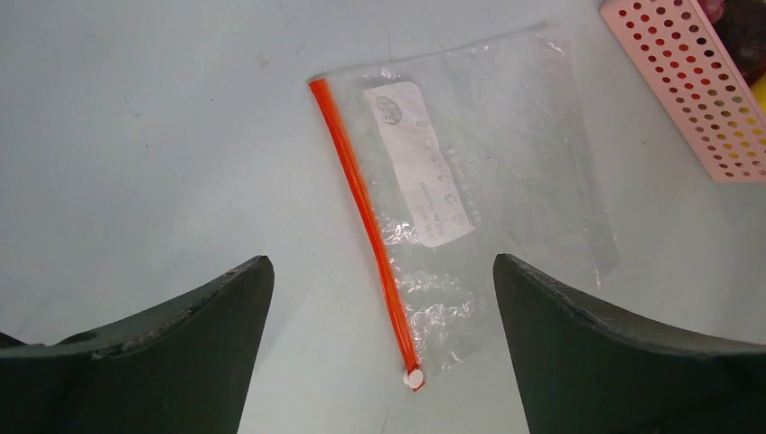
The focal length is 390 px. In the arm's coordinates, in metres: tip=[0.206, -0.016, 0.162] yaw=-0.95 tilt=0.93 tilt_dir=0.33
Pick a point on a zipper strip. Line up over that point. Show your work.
Zipper strip: at (320, 86)
Going straight down, the gripper lands at: (309, 245)
Error right in the picture: about 0.008 m
Error up in the picture: about 0.120 m
Picture right, in the arm's axes = (cos(yaw), sin(yaw)) = (cos(-0.95), sin(-0.95)) = (0.582, -0.813)
Picture up, in the arm's axes = (-sin(yaw), cos(yaw)) = (0.813, 0.582)
Move = error right * picture right + error up * picture up = 0.008 * (0.582, -0.813) + 0.120 * (0.813, 0.582) = (0.102, 0.063) m
Target = tip + move = (0.206, -0.016) + (0.102, 0.063) = (0.308, 0.047) m
Distance to move = sqrt(0.102^2 + 0.063^2) = 0.120 m
Lined up already (within 0.02 m)? 0.120 >= 0.02, so no
